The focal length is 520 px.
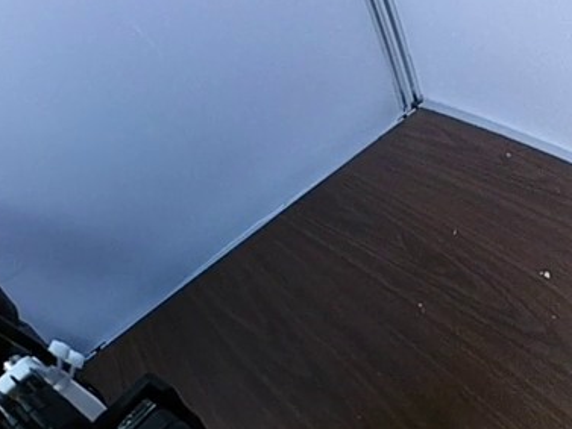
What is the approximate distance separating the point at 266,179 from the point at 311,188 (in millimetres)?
70

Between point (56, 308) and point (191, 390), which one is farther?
point (56, 308)

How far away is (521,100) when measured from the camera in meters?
0.648

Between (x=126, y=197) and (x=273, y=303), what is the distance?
9.42 inches

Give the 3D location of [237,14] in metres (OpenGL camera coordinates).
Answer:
(-0.061, 0.268, -0.653)

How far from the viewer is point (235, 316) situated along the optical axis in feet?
2.018

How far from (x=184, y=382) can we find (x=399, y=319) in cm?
25.4

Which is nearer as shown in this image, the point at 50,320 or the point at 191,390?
the point at 191,390

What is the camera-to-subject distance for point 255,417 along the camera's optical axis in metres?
0.495

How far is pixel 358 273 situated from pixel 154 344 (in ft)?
0.895

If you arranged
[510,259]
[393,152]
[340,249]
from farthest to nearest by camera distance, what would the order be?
[393,152] > [340,249] > [510,259]

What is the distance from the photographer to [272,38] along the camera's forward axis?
0.694 metres

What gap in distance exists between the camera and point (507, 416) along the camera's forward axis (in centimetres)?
40.1

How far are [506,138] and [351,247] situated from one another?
27.7cm

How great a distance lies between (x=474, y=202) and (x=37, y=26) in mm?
560

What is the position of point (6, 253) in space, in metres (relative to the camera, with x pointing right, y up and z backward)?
(-0.352, -0.045, -0.584)

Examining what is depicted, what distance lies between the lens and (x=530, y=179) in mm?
605

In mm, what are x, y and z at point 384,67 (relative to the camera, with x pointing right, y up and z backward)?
(165, 244, -823)

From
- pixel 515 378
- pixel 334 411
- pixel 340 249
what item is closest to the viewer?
pixel 515 378

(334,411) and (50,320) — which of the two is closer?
(334,411)

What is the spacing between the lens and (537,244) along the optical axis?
526 millimetres

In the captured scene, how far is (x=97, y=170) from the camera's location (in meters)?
0.621

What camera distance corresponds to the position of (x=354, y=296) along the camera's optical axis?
57.1 cm
